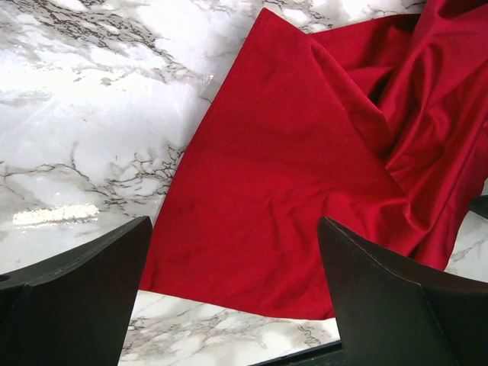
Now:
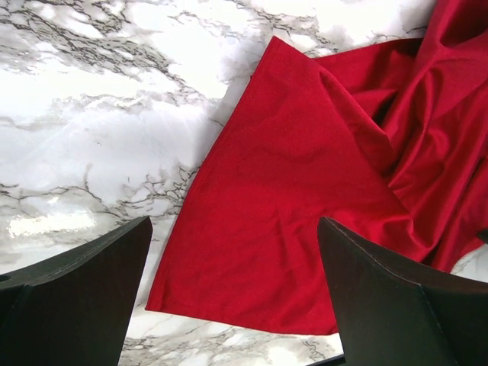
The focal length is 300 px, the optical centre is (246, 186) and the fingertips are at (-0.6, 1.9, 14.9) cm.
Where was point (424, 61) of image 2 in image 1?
[421, 35]
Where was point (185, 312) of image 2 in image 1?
[175, 292]
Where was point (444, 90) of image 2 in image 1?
[444, 67]
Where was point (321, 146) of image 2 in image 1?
[314, 125]
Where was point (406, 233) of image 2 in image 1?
[402, 216]
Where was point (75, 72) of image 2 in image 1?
[59, 46]
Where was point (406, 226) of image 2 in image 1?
[403, 209]
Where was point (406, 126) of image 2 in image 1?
[404, 106]
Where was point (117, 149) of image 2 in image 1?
[104, 127]
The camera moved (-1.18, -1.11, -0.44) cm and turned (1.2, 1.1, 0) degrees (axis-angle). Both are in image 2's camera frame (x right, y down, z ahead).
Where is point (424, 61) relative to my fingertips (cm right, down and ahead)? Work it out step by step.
Same point in image 1: (421, 35)
Lens distortion: small
Without the rotation = (421, 35) rotated by (-1.2, -1.1, 0) degrees = (412, 44)
Disparity in y = 44 - 61 = -17 px
Pixels from centre = 44 - 186 = -142 px
Depth = (focal length · move down - pixels from centre · move ahead) / disparity = (300 · (-1.11) - (-142) · (-0.44)) / (-17) = (-333 - 62.48) / (-17) = -395.48 / (-17) = 23.3 cm
Right of the camera ≈ 14.1 cm
Down from the camera ≈ -9.9 cm
Offset = (right, down, depth) - fingertips = (14.1, -9.9, 23.3) - (-0.6, 1.9, 14.9) = (14.7, -11.8, 8.4) cm
Between the fingers? no
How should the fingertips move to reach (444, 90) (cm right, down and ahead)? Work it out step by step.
Same point in image 1: (444, 67)
Lens distortion: small
Without the rotation = (444, 67) rotated by (-1.2, -1.1, 0) degrees = (434, 76)
Disparity in y = 76 - 90 = -14 px
Pixels from centre = 76 - 186 = -110 px
Depth = (focal length · move down - pixels from centre · move ahead) / disparity = (300 · (-1.11) - (-110) · (-0.44)) / (-14) = (-333 - 48.4) / (-14) = -381.4 / (-14) = 27.2 cm
Right of the camera ≈ 18.3 cm
Down from the camera ≈ -8.9 cm
Offset = (right, down, depth) - fingertips = (18.3, -8.9, 27.2) - (-0.6, 1.9, 14.9) = (18.9, -10.8, 12.3) cm
Between the fingers? no
